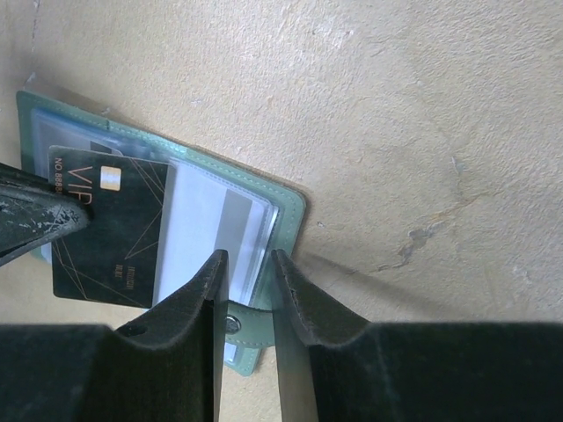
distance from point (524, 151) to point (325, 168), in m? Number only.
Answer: 0.061
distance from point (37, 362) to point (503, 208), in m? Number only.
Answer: 0.131
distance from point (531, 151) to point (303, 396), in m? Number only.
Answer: 0.100
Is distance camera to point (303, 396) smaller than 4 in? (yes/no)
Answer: yes
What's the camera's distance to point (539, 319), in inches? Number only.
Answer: 5.1
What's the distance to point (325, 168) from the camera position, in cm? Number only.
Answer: 14.4
